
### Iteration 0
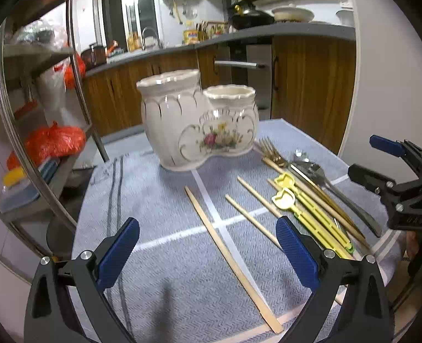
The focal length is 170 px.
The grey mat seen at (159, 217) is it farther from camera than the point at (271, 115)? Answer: no
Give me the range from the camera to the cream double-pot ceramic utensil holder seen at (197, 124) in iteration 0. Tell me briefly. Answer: Roughly 20.3 centimeters.
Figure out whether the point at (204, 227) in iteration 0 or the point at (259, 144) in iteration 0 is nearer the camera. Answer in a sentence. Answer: The closer one is the point at (204, 227) in iteration 0.

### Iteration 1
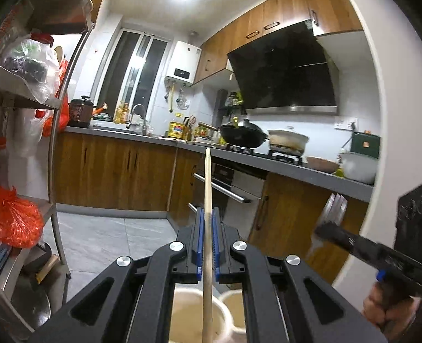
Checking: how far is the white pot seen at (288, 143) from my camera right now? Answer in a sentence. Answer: It's 81.5 centimeters away.

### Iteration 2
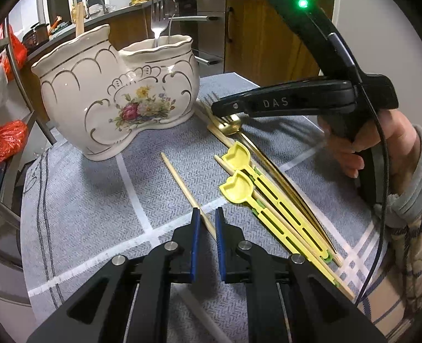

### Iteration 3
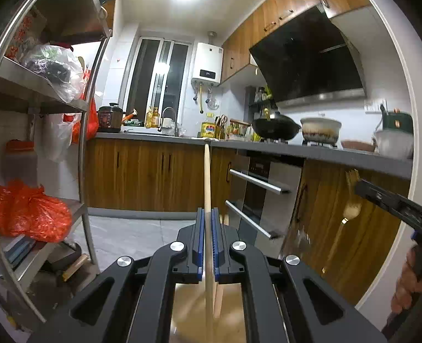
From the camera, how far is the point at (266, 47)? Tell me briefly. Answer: Depth: 105.0 centimeters.
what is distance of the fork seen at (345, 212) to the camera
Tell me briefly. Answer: 38.4 centimeters.
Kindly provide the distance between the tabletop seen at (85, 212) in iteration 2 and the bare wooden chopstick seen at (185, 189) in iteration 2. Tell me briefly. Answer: 10.3 centimeters or so.
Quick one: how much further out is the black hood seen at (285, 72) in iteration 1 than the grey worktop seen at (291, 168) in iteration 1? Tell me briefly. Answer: Roughly 43.3 centimeters.
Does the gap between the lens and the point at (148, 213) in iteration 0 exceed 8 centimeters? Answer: yes
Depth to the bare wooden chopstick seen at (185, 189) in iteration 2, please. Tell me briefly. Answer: 14.4 centimeters.
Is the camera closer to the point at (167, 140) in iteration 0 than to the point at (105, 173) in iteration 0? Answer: yes
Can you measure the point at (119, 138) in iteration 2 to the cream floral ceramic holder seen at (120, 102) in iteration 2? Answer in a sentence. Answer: The distance is about 4.3 centimeters.
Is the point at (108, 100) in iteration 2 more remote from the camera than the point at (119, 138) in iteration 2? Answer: no
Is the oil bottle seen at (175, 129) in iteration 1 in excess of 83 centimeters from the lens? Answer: yes
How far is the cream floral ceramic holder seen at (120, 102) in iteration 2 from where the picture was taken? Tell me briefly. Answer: 12.9 centimeters from the camera.
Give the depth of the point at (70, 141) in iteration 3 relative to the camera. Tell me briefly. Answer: About 75.1 centimeters from the camera.
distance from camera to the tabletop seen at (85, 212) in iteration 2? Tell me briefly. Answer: Roughly 12.6 centimeters from the viewpoint.
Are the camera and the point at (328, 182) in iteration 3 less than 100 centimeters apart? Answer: yes
